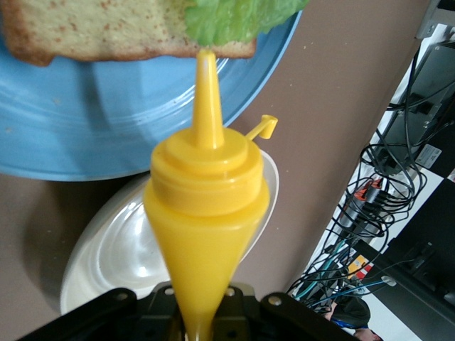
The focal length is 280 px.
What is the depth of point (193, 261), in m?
0.09
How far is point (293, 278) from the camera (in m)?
0.69
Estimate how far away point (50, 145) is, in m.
0.12
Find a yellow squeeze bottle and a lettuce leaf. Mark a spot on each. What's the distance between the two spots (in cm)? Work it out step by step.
Yellow squeeze bottle: pixel (206, 195), depth: about 8.1 cm
Lettuce leaf: pixel (215, 21), depth: about 12.3 cm
Difference across the image: about 7.5 cm
Depth difference = 12.3 - 8.1 = 4.2 cm
Straight-line distance = sqrt(difference across the image^2 + depth difference^2) = sqrt(7.5^2 + 4.2^2) = 8.6 cm
